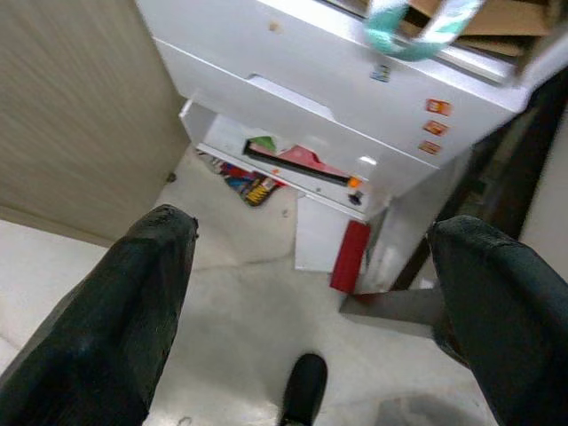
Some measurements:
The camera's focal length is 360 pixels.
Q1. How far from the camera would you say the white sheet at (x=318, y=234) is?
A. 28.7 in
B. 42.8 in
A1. A. 28.7 in

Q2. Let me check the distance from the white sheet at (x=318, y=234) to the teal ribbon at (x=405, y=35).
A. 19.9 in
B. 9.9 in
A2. A. 19.9 in

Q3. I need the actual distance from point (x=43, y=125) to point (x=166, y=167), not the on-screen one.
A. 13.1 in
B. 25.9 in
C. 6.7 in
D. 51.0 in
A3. A. 13.1 in

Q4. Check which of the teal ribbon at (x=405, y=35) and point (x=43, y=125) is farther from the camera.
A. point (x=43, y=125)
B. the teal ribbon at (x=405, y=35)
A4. A. point (x=43, y=125)

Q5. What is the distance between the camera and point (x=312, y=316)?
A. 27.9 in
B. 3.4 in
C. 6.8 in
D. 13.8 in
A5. A. 27.9 in

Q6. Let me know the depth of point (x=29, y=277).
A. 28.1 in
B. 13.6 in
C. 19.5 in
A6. A. 28.1 in

